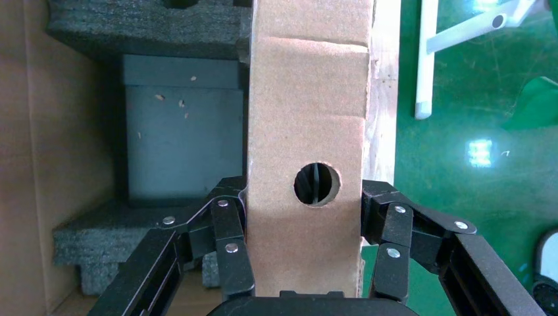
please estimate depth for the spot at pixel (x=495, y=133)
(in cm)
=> 124.4 cm
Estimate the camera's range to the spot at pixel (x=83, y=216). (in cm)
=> 36.5 cm
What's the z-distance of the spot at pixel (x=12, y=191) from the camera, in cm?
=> 26.0 cm
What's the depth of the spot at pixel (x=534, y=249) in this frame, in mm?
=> 1382 mm
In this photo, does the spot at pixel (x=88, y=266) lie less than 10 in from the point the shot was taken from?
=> nope
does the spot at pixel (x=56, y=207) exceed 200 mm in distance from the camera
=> yep
